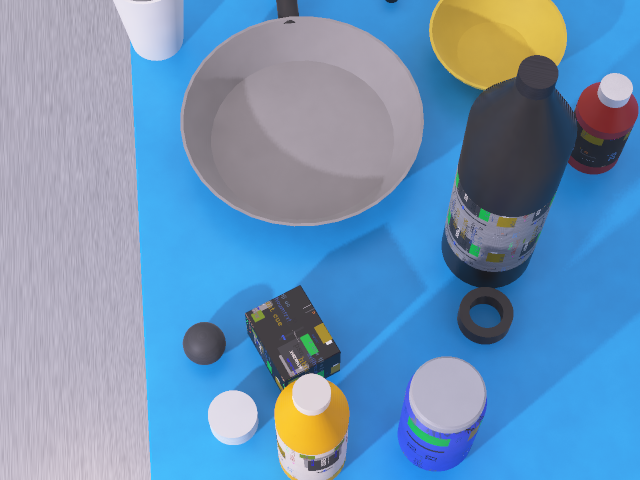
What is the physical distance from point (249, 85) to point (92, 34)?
1.029 m

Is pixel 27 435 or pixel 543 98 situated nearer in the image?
pixel 543 98

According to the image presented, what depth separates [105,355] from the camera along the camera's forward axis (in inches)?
77.10

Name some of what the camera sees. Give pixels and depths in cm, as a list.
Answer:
- bottle (508, 175): 97.6 cm
- jar (441, 413): 99.1 cm

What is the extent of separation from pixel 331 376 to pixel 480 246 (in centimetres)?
18.4

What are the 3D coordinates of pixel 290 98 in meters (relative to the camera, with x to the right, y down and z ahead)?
(-0.030, -0.146, 1.265)

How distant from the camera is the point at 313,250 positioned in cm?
119.6

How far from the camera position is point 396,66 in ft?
4.067

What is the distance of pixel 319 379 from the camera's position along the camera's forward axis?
3.133 ft

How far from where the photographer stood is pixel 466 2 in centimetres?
129.4

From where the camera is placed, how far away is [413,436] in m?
1.037

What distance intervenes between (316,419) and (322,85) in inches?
16.93

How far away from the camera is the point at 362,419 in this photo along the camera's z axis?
1.123m

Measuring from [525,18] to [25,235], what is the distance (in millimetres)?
1058

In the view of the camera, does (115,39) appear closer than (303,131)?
No

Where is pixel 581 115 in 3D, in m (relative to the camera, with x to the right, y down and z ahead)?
(0.249, -0.118, 1.166)

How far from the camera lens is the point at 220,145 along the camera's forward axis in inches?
48.86

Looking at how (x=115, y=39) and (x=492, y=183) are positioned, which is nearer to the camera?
(x=492, y=183)
